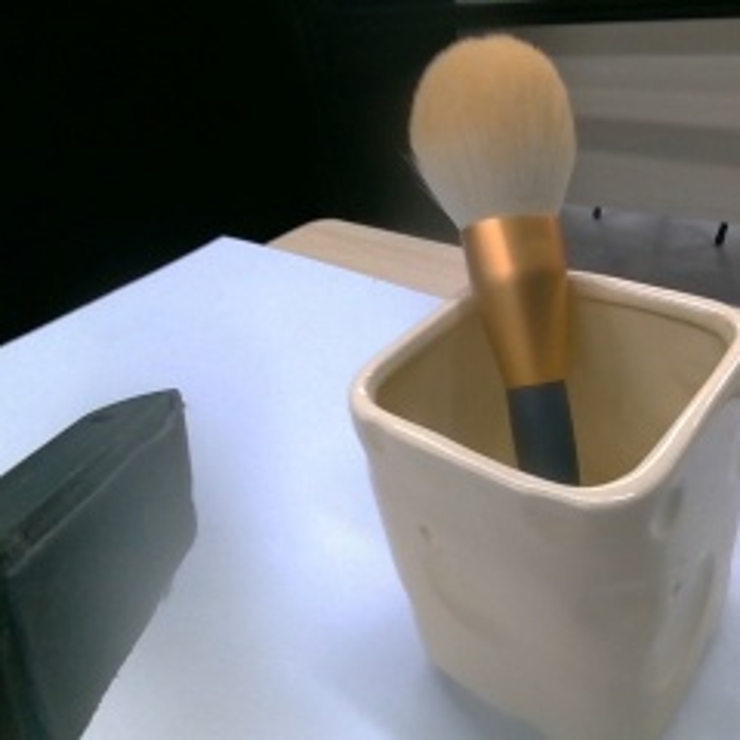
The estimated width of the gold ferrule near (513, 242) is 2 cm.
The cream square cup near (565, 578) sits 14 cm from the camera.
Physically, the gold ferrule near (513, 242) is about 5 cm in length.
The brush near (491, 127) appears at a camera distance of 17 cm.
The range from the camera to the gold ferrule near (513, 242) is 18 cm.
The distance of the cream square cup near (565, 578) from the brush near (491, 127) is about 11 cm.
